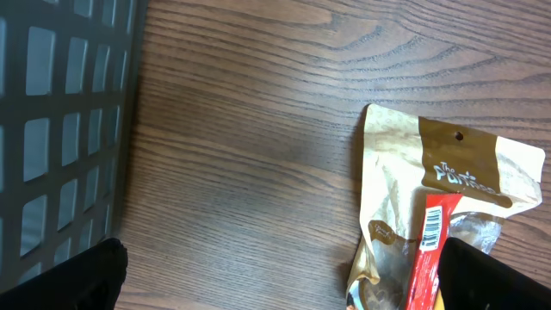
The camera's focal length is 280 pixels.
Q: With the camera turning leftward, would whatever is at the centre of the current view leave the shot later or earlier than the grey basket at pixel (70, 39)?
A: earlier
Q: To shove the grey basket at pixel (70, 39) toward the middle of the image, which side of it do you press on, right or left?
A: left
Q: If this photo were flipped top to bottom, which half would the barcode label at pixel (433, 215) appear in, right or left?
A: right
